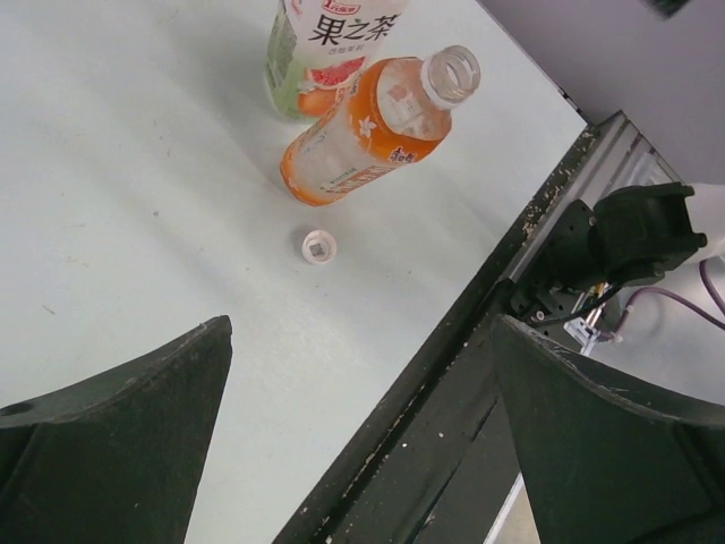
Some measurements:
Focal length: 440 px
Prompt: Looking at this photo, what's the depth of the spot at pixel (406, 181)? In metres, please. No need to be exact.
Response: about 0.47 m

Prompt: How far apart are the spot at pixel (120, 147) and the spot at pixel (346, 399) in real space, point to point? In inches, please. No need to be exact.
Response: about 11 in

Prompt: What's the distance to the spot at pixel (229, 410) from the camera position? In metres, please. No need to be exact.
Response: about 0.34 m

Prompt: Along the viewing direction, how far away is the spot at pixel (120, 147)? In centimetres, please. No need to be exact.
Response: about 37 cm

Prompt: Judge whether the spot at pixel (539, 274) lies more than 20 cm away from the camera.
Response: yes

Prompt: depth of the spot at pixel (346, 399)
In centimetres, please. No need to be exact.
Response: about 38 cm

